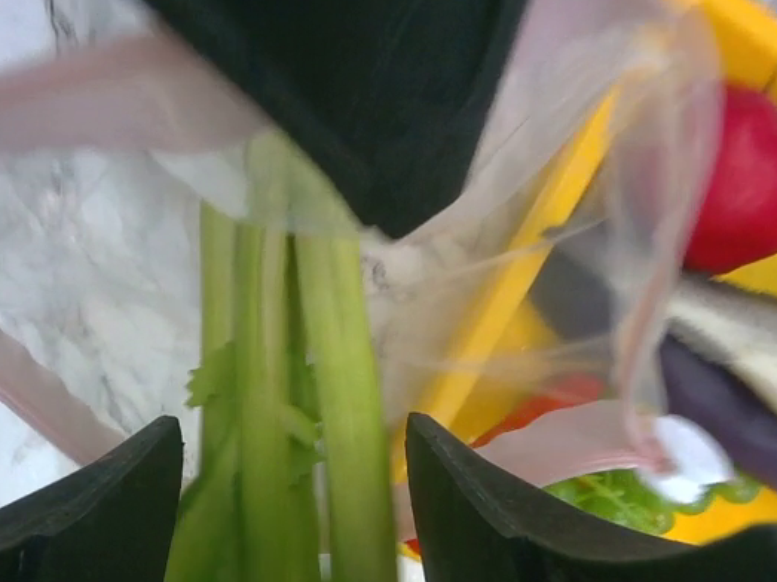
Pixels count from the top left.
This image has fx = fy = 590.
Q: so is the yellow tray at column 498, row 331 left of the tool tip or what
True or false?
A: false
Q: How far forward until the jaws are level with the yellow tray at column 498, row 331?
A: ~65 mm
